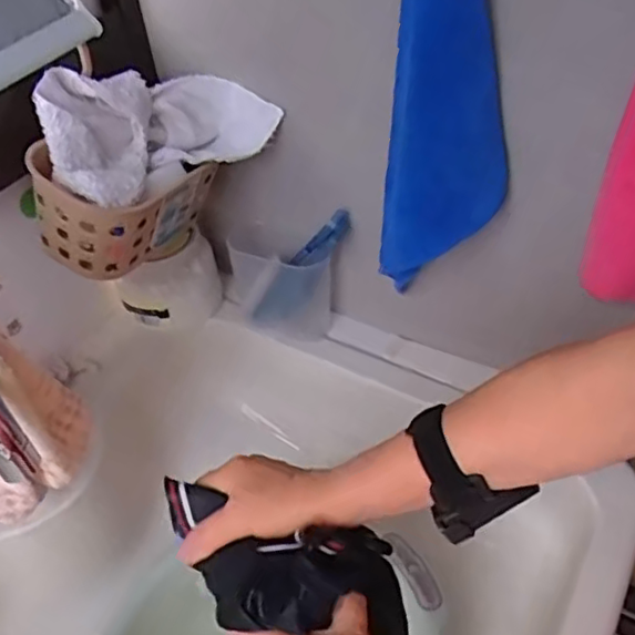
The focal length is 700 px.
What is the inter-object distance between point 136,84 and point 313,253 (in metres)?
0.237

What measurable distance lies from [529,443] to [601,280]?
25.5 cm

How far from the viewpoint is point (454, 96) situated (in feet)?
1.707

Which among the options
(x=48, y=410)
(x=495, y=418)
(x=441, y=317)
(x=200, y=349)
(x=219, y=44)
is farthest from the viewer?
(x=200, y=349)

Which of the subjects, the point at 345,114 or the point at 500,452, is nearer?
the point at 500,452

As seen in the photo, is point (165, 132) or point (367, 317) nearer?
point (165, 132)

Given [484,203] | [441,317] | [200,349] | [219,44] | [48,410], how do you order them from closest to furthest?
[48,410] < [484,203] < [219,44] < [441,317] < [200,349]

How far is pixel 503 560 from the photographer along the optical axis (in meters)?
0.726

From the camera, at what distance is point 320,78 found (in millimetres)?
607

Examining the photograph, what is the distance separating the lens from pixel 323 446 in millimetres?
849

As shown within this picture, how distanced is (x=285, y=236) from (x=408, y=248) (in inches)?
7.97

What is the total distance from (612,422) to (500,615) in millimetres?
442

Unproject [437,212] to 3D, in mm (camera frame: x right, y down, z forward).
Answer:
(103, -90, 590)

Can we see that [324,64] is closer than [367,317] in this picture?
Yes

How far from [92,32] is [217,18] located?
11.3 centimetres

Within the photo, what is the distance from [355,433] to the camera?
2.668 ft

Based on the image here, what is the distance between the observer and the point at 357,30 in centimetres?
54.2

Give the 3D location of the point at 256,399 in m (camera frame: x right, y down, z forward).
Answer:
(-0.074, 0.100, 0.859)

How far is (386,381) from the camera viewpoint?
0.749 meters

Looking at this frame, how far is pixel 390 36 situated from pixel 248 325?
38.6cm

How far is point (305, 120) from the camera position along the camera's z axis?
664mm

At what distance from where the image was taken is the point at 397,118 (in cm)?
56.0

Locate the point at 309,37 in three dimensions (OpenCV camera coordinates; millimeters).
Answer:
(-6, -233, 574)
